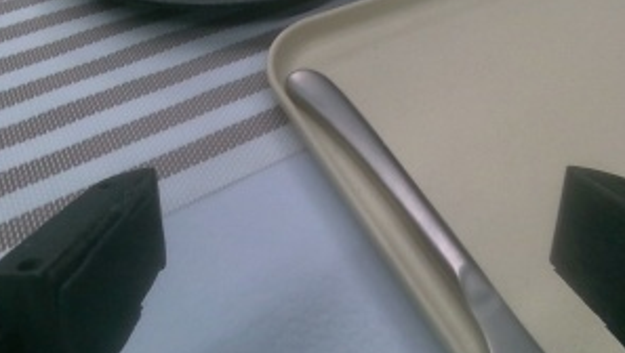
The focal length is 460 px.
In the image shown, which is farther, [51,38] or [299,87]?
[51,38]

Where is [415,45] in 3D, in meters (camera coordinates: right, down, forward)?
(0.049, -0.063, 0.214)

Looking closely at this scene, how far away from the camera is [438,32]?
22.0 centimetres

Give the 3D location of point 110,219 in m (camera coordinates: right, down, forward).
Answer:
(-0.032, 0.007, 0.073)

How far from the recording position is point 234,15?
225 millimetres

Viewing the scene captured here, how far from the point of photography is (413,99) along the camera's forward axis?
0.645 ft

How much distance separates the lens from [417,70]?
20.6cm

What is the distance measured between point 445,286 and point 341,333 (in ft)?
0.126

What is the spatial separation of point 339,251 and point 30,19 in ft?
0.631

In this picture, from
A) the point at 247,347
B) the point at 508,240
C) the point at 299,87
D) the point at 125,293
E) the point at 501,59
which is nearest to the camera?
the point at 125,293

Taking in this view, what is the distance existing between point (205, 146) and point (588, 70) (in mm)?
180

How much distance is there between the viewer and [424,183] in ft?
0.577

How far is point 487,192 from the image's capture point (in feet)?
0.573

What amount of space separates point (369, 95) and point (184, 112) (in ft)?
0.259

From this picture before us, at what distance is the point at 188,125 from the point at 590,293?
15.0 cm

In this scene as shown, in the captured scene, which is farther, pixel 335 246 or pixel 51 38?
pixel 51 38

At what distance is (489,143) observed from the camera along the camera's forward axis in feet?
0.612

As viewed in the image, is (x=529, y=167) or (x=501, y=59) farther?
(x=501, y=59)

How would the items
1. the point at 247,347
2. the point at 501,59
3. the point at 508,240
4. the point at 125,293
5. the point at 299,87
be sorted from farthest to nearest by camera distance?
1. the point at 501,59
2. the point at 299,87
3. the point at 508,240
4. the point at 247,347
5. the point at 125,293

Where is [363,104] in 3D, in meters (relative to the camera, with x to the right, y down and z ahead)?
(0.022, -0.031, 0.194)

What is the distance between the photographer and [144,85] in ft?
0.647

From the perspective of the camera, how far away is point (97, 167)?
6.72 inches

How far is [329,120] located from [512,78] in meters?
0.090
